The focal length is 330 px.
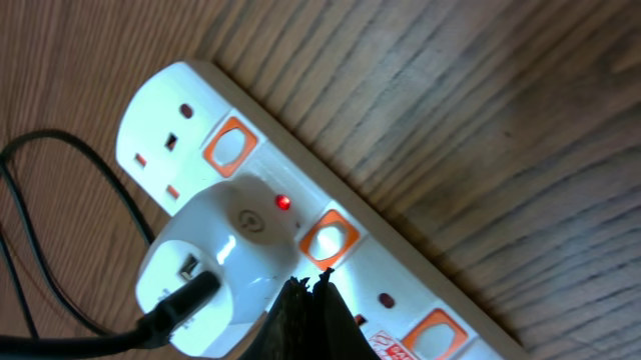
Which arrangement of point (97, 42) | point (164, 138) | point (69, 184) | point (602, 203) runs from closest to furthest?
point (602, 203)
point (164, 138)
point (97, 42)
point (69, 184)

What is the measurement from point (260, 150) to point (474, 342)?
108mm

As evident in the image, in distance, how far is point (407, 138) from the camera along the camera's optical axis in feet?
0.41

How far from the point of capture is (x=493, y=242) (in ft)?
0.41

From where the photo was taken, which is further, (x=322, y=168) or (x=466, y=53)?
(x=322, y=168)

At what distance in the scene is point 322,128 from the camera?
13.8 cm

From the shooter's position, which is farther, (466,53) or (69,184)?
(69,184)

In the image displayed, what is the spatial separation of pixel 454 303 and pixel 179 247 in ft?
0.34

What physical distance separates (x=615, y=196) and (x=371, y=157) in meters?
0.08

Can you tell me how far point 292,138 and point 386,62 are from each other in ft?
0.16

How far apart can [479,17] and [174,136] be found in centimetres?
12.3

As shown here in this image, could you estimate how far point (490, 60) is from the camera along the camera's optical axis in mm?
107

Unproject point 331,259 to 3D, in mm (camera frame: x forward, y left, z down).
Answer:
(127, -5, 32)

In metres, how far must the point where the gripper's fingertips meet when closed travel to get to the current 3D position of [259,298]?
0.02

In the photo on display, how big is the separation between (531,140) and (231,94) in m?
0.11

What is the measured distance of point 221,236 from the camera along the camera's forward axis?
102 millimetres

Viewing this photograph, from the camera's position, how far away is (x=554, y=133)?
10.6 cm

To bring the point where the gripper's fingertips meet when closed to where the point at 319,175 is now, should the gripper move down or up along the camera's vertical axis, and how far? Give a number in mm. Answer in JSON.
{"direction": "up", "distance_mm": 36}

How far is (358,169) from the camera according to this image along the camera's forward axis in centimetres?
13.8

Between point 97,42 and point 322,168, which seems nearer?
point 322,168

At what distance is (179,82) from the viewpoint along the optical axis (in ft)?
0.43

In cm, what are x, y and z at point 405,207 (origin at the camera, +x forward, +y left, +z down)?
(13.5, -3.6, 1.2)

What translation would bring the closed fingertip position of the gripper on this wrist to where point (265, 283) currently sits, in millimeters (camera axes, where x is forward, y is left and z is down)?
(10, 17, -1)

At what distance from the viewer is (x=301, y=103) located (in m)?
0.14

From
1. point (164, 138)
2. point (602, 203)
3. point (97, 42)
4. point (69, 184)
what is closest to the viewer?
point (602, 203)

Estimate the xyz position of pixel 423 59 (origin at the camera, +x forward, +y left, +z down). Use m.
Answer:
(0.115, -0.037, -0.042)

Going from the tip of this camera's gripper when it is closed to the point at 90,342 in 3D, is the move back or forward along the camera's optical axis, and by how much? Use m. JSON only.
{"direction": "back", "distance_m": 0.017}
